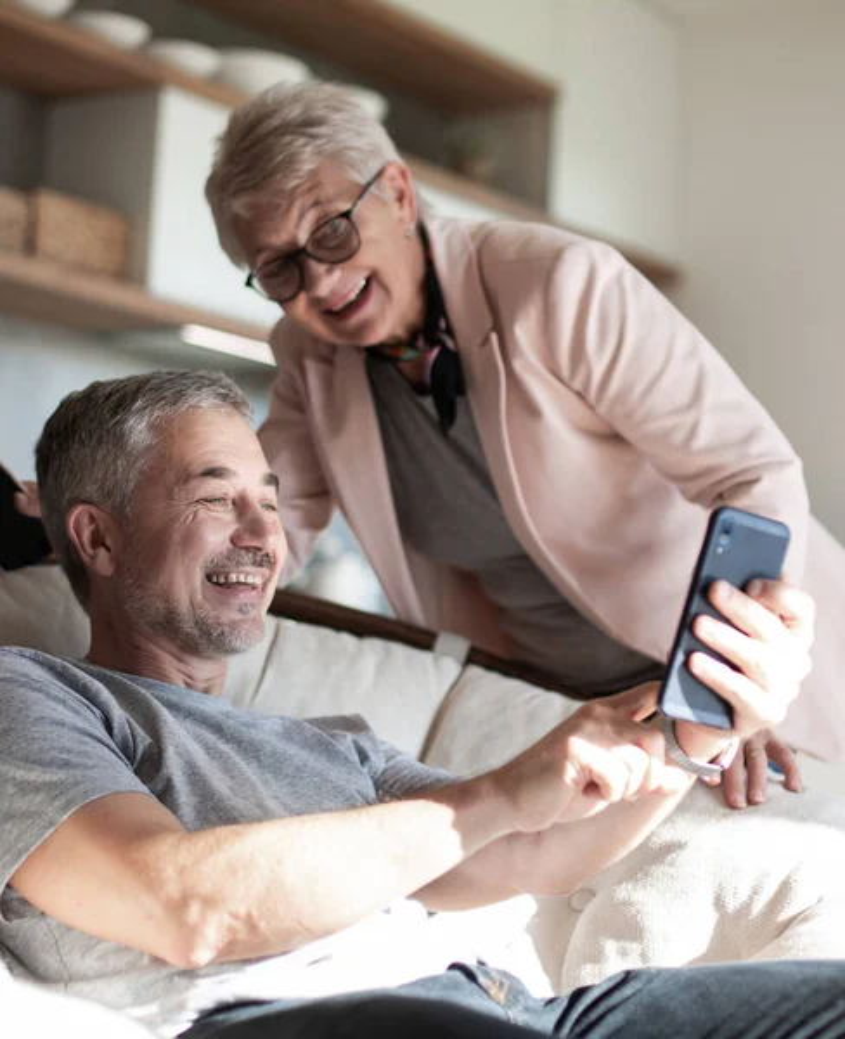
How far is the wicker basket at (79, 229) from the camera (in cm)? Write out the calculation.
Edge pixels: (30, 220), (129, 250)
Physical size ≈ 22.0 cm
Size in the image = √((129 - 30)² + (250 - 220)²) = 103 px
Focal length ≈ 1530 px
Depth = focal length × physical size / size in the image = 1530 × 22.0 / 103 = 326.8 cm
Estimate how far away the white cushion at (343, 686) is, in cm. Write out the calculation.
Edge pixels: (230, 662), (433, 720)
Physical size ≈ 27.9 cm
Size in the image = √((433 - 230)² + (720 - 662)²) = 211 px
Depth = focal length × physical size / size in the image = 1530 × 27.9 / 211 = 202.3 cm
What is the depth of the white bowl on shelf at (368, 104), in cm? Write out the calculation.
Edge pixels: (345, 85), (385, 120)
Physical size ≈ 13.0 cm
Size in the image = √((385 - 345)² + (120 - 85)²) = 53 px
Depth = focal length × physical size / size in the image = 1530 × 13.0 / 53 = 375.3 cm
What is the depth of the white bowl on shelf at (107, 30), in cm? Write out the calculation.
Edge pixels: (71, 16), (150, 38)
Physical size ≈ 17.9 cm
Size in the image = √((150 - 71)² + (38 - 16)²) = 82 px
Depth = focal length × physical size / size in the image = 1530 × 17.9 / 82 = 334.0 cm
